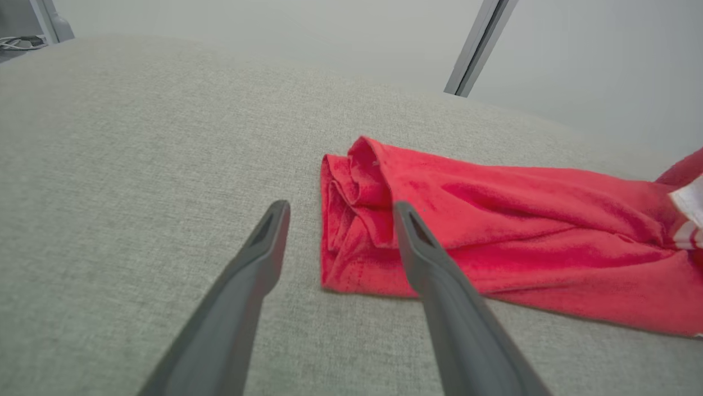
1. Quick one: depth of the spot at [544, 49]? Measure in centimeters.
Maybe 57.4cm.
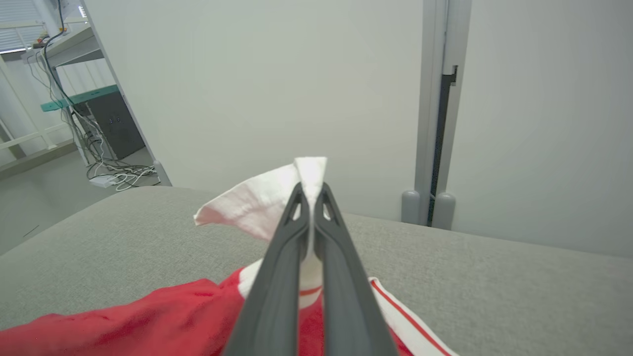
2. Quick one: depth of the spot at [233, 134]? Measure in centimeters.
Maybe 69.3cm.
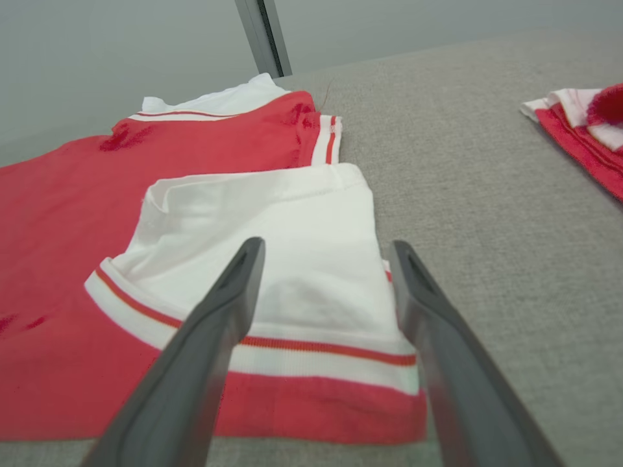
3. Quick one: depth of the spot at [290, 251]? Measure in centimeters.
Maybe 15.1cm.
